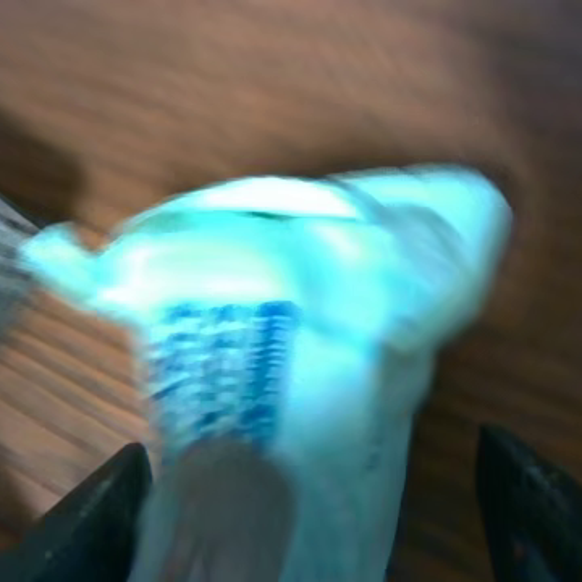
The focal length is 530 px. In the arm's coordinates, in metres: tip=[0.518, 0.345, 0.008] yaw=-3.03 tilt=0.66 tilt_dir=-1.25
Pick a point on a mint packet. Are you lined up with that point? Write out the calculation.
Mint packet: pixel (304, 307)
Going straight down, the gripper lands at: (298, 481)
Offset right in the picture ≈ 0.006 m
Offset up in the picture ≈ 0.027 m
Picture right, in the arm's axes = (cos(yaw), sin(yaw)) = (cos(-3.03), sin(-3.03)) = (-0.994, -0.111)
Picture up, in the arm's axes = (-sin(yaw), cos(yaw)) = (0.111, -0.994)
Move = offset right × picture right + offset up × picture up = 0.006 × (-0.994, -0.111) + 0.027 × (0.111, -0.994) = (-0.003, -0.028) m
Goal = tip + move = (0.518, 0.345) + (-0.003, -0.028) = (0.515, 0.317) m
Length of the move = √((-0.003)² + (-0.028)²) = 0.028 m
Lined up (within 0.02 m)? 0.028 ≥ 0.02, so no
